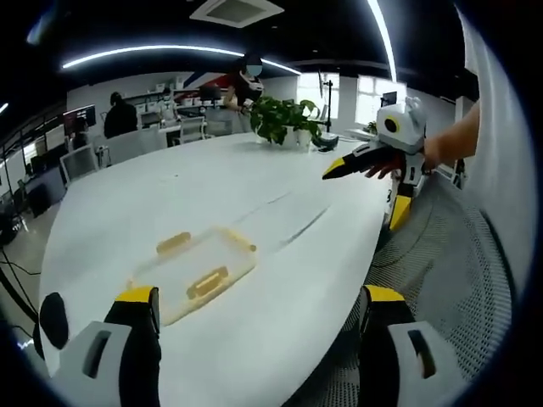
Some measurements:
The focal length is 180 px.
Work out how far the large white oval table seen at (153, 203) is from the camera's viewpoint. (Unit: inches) I'd estimate 15.3 in.
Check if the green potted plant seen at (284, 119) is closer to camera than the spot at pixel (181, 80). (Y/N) Y.
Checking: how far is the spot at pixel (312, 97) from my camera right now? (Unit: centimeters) The camera is 475.4 cm from the spot at pixel (312, 97).
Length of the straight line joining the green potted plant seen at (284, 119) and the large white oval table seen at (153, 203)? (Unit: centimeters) Estimated: 68.3 cm.
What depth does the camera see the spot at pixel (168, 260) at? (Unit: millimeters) 240 mm from the camera.
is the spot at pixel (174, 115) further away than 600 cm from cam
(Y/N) N.
